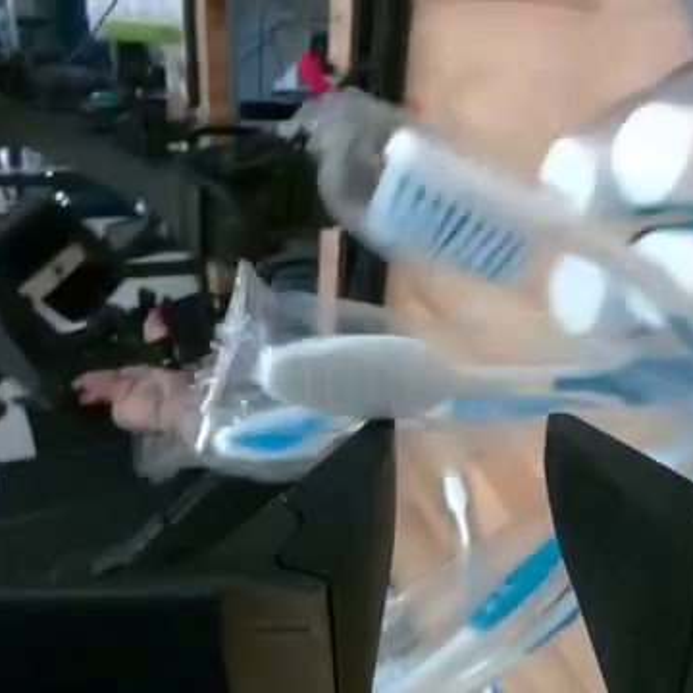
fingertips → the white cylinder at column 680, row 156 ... 3.0 in
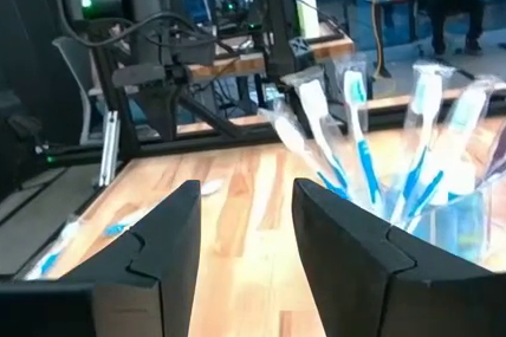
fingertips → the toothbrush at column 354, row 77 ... 10.7 in
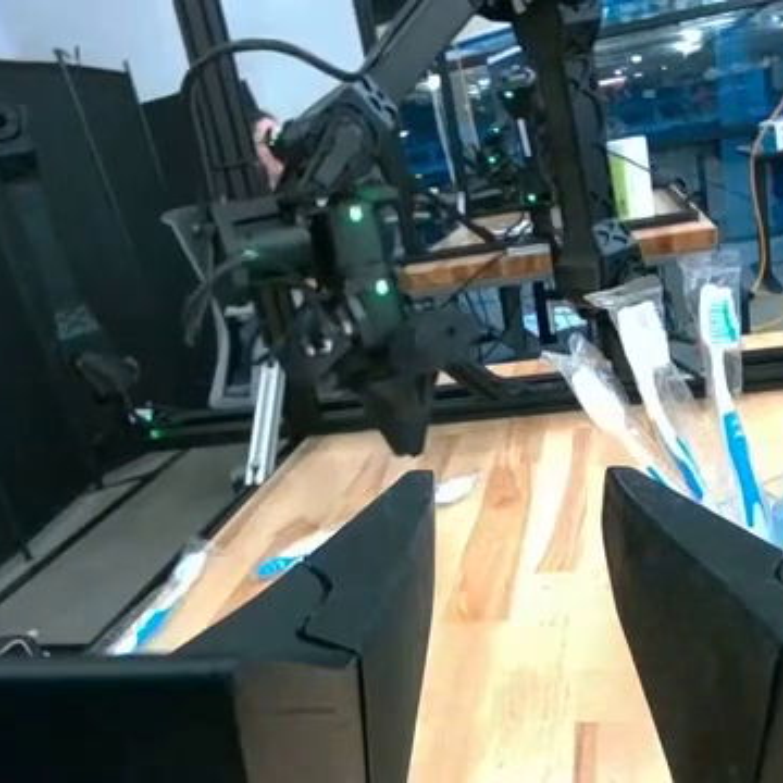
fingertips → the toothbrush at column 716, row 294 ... 10.6 in
